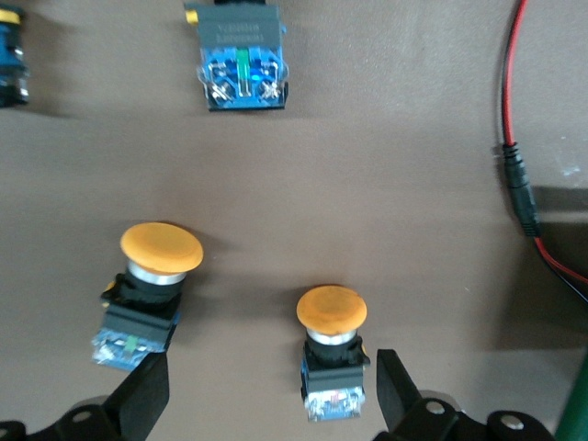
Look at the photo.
end effector to the yellow-capped button seen at 332,310 axial (inches): 1.3
the yellow-capped button seen at 332,310 horizontal side vs hand: right
Wrist camera up/down from the gripper's centerline toward the yellow-capped button seen at 332,310: up
